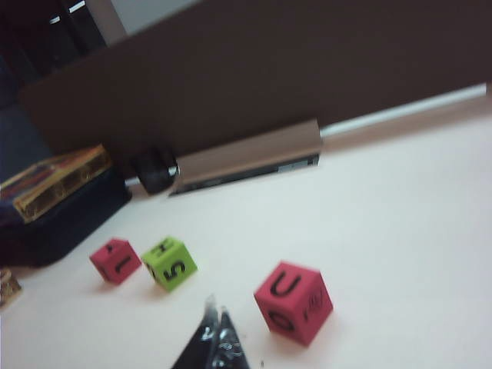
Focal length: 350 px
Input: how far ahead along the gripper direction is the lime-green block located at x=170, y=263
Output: roughly 29.7 centimetres
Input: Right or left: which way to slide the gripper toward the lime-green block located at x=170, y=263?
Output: left
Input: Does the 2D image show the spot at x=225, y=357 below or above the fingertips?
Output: below
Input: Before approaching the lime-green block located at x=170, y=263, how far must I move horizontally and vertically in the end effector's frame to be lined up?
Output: 11.0 centimetres to the left, 27.1 centimetres down
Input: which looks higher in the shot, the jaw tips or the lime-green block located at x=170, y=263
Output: the lime-green block located at x=170, y=263
